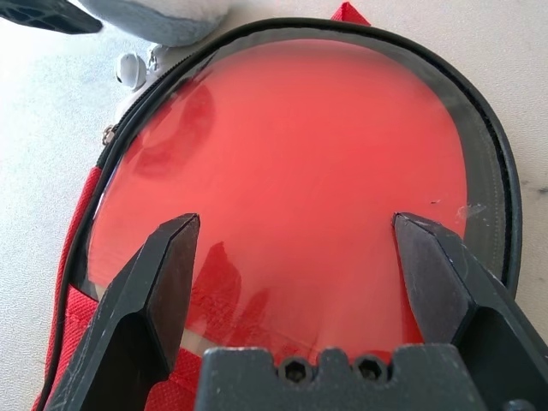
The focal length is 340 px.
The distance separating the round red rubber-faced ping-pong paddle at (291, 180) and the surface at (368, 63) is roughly 7.1 cm.
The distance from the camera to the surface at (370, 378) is 6.1 cm.
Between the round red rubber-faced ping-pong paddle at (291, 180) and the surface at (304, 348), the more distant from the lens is the round red rubber-faced ping-pong paddle at (291, 180).
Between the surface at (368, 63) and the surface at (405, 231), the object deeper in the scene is the surface at (368, 63).
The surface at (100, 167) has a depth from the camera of 14.9 cm.
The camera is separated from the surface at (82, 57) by 21.4 cm.
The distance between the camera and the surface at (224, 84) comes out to 16.0 cm.
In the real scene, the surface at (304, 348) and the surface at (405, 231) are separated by 5.3 cm, point to point.
